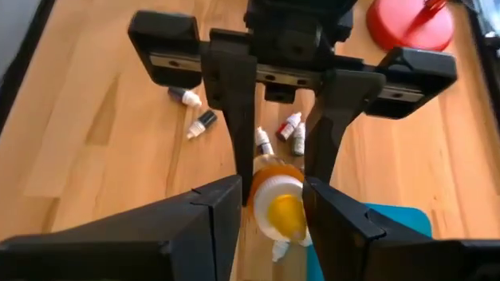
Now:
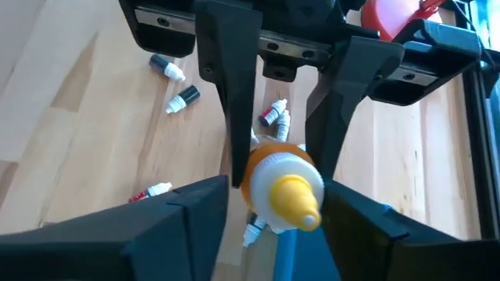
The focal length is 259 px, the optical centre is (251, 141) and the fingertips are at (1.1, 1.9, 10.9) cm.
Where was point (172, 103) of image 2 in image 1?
[192, 128]
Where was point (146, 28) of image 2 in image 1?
[160, 69]
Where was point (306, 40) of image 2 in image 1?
[300, 70]
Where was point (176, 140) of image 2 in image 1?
[199, 163]
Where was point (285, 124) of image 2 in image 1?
[301, 137]
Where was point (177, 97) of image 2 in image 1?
[196, 122]
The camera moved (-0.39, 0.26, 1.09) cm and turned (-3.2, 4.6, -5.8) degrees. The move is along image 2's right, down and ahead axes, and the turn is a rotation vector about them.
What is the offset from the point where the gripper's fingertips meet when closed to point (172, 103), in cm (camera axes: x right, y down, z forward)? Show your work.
Same point in image 1: (192, 128)
Lens distortion: small
Corrected for the turn = (192, 128) rotated by (3.2, -4.6, 5.8) degrees = (172, 106)
Shift in y = 106 - 103 = 3 px, too small to triangulate
Depth ≈ 32.2 cm
Right of the camera = (x - centre x) · depth / focal length = (172 - 251) · 32.2 / 259 = -9.8 cm
Down from the camera = (y - centre y) · depth / focal length = (103 - 141) · 32.2 / 259 = -4.7 cm
Offset = (right, down, depth) - fingertips = (-9.8, -4.7, 32.2) - (1.1, 1.9, 10.9) = (-10.9, -6.6, 21.3) cm
Between the fingers? no
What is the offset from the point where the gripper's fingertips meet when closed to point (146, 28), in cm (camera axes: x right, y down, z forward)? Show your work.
Same point in image 1: (160, 69)
Lens distortion: small
Corrected for the turn = (160, 69) rotated by (3.2, -4.6, 5.8) degrees = (143, 40)
Shift in y = 40 - 28 = 12 px
Pixels from centre = 40 - 141 = -101 px
Depth = (focal length · move down - pixels from centre · move ahead) / shift = (259 · 0.26 - (-101) · 1.09) / 12 = (67.34 - (-110.09)) / 12 = 177.43 / 12 = 14.8 cm
Right of the camera = (x - centre x) · depth / focal length = (146 - 251) · 14.8 / 259 = -6.0 cm
Down from the camera = (y - centre y) · depth / focal length = (28 - 141) · 14.8 / 259 = -6.5 cm
Offset = (right, down, depth) - fingertips = (-6.0, -6.5, 14.8) - (1.1, 1.9, 10.9) = (-7.1, -8.4, 3.9) cm
Between the fingers? no
